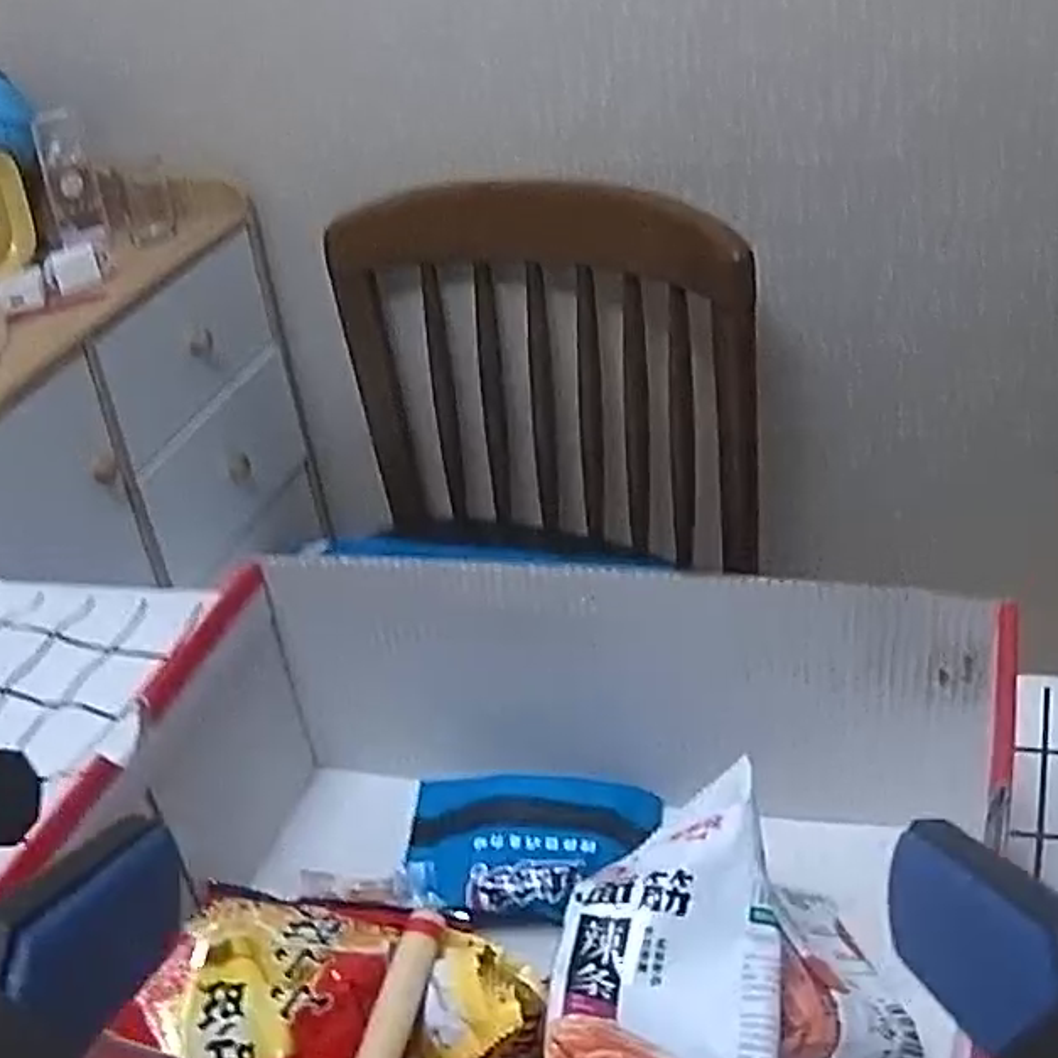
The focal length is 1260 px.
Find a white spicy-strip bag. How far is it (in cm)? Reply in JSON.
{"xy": [667, 981], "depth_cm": 32.0}
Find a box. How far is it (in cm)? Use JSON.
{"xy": [292, 729], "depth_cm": 49.8}
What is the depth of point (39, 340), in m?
0.976
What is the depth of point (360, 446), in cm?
134.3
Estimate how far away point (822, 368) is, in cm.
115.7
